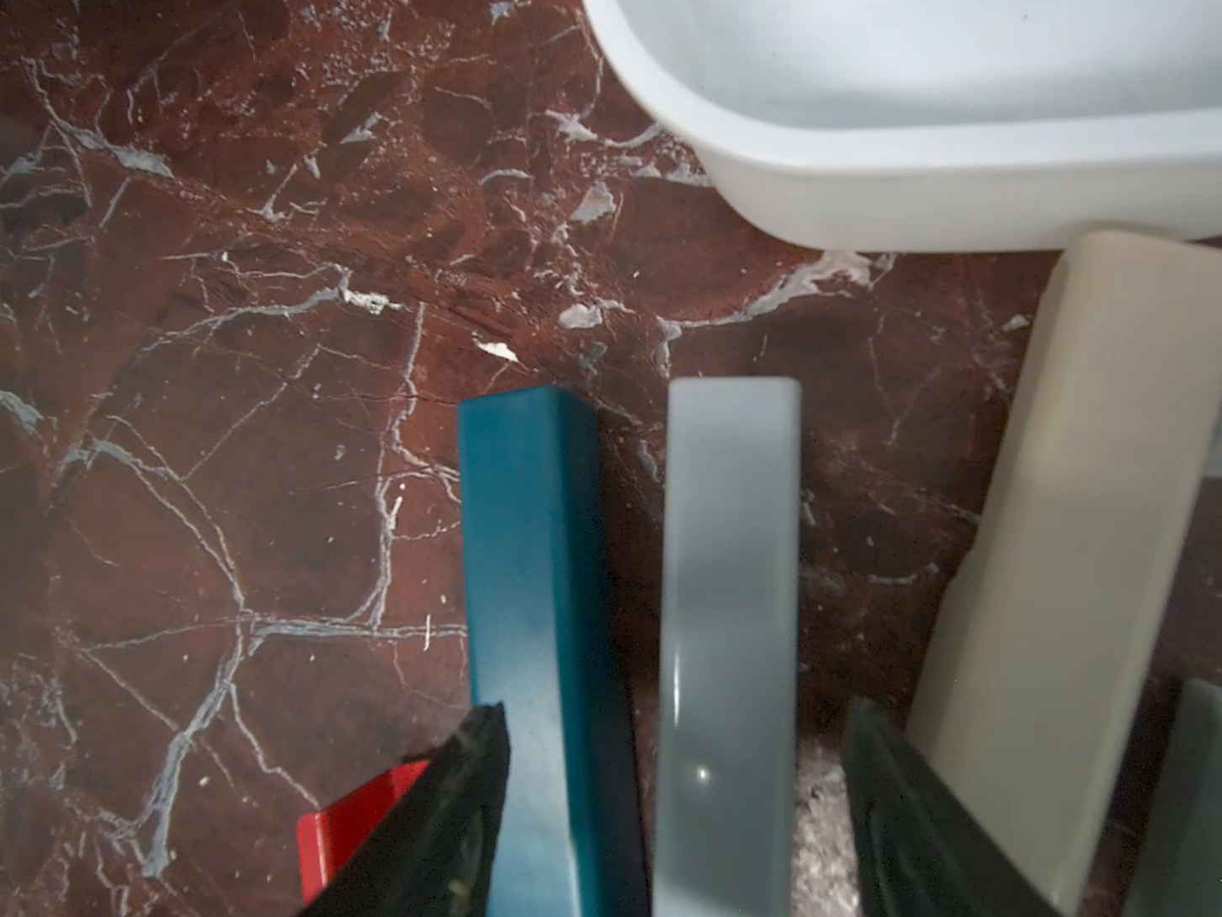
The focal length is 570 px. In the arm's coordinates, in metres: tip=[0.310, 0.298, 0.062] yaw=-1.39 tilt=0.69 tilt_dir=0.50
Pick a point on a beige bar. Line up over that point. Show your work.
Beige bar: pixel (1101, 527)
Where the gripper would land: (694, 709)
Error right in the picture: about 0.070 m
Error up in the picture: about 0.034 m
Picture right, in the arm's axes = (cos(yaw), sin(yaw)) = (cos(-1.39), sin(-1.39)) = (0.180, -0.984)
Picture up, in the arm's axes = (-sin(yaw), cos(yaw)) = (0.984, 0.180)
Move = error right * picture right + error up * picture up = 0.070 * (0.180, -0.984) + 0.034 * (0.984, 0.180) = (0.046, -0.063) m
Goal = tip + move = (0.310, 0.298) + (0.046, -0.063) = (0.356, 0.235) m
Distance to move = sqrt(0.046^2 + (-0.063)^2) = 0.078 m
Lined up before moving (within 0.02 m)? 0.078 >= 0.02, so no
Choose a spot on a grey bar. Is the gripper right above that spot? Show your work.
Grey bar: pixel (730, 596)
Where the gripper would land: (694, 709)
Error right in the picture: about 0.007 m
Error up in the picture: about 0.020 m
Picture right, in the arm's axes = (cos(yaw), sin(yaw)) = (cos(-1.39), sin(-1.39)) = (0.180, -0.984)
Picture up, in the arm's axes = (-sin(yaw), cos(yaw)) = (0.984, 0.180)
Move = error right * picture right + error up * picture up = 0.007 * (0.180, -0.984) + 0.020 * (0.984, 0.180) = (0.021, -0.003) m
Goal = tip + move = (0.310, 0.298) + (0.021, -0.003) = (0.331, 0.295) m
Distance to move = sqrt(0.021^2 + (-0.003)^2) = 0.021 m
Lined up (within 0.02 m)? 0.021 >= 0.02, so no
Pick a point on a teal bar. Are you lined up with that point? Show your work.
Teal bar: pixel (533, 569)
Where the gripper would land: (694, 709)
Error right in the picture: about -0.037 m
Error up in the picture: about 0.024 m
Picture right, in the arm's axes = (cos(yaw), sin(yaw)) = (cos(-1.39), sin(-1.39)) = (0.180, -0.984)
Picture up, in the arm's axes = (-sin(yaw), cos(yaw)) = (0.984, 0.180)
Move = error right * picture right + error up * picture up = -0.037 * (0.180, -0.984) + 0.024 * (0.984, 0.180) = (0.017, 0.041) m
Goal = tip + move = (0.310, 0.298) + (0.017, 0.041) = (0.327, 0.339) m
Distance to move = sqrt(0.017^2 + 0.041^2) = 0.044 m
Lined up (within 0.02 m)? 0.044 >= 0.02, so no
